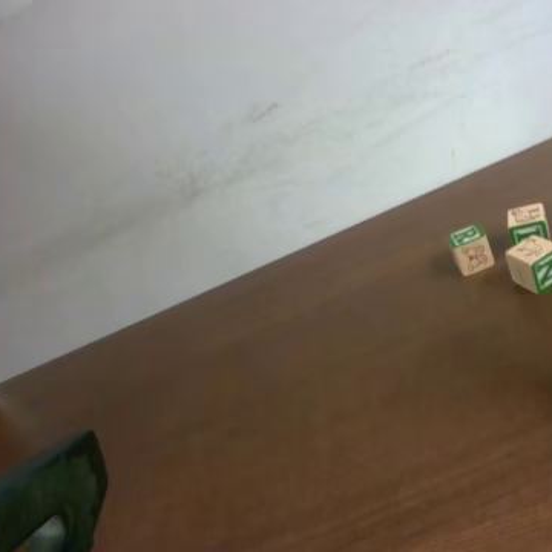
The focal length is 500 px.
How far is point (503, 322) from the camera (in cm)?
37.2
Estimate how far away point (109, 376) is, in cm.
56.7
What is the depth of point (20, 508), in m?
0.072
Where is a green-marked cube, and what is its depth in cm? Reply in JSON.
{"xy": [526, 216], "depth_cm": 42.1}
